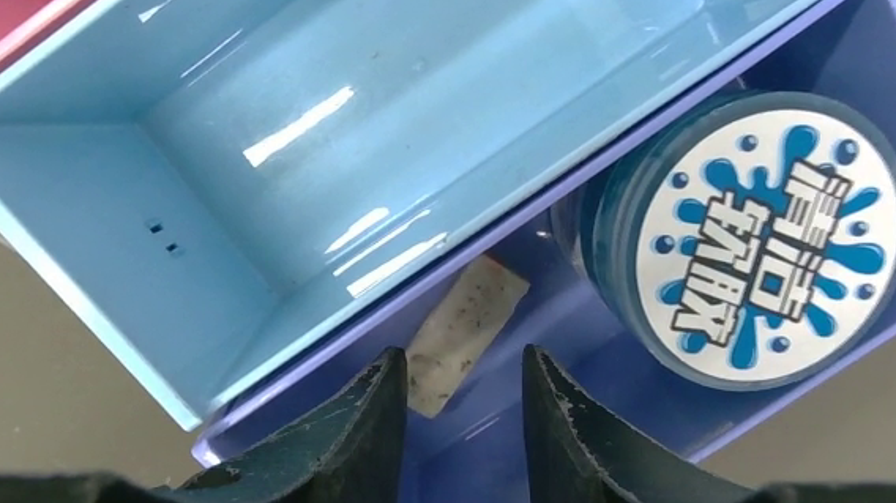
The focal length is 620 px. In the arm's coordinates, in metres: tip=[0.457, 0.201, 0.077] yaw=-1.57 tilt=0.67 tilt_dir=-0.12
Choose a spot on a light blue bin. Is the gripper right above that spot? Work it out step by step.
Light blue bin: pixel (333, 82)
Going straight down, the gripper lands at: (451, 310)
Error right in the picture ≈ -0.034 m
Error up in the picture ≈ 0.069 m
Picture right, in the arm's axes = (cos(yaw), sin(yaw)) = (cos(-1.57), sin(-1.57)) = (0.001, -1.000)
Picture up, in the arm's axes = (-sin(yaw), cos(yaw)) = (1.000, 0.001)
Move = error right × picture right + error up × picture up = -0.034 × (0.001, -1.000) + 0.069 × (1.000, 0.001) = (0.069, 0.034) m
New position = tip + move = (0.457, 0.201) + (0.069, 0.034) = (0.526, 0.235) m
Length of the move = √(0.069² + 0.034²) = 0.077 m
Lined up (within 0.02 m)? 0.077 ≥ 0.02, so no
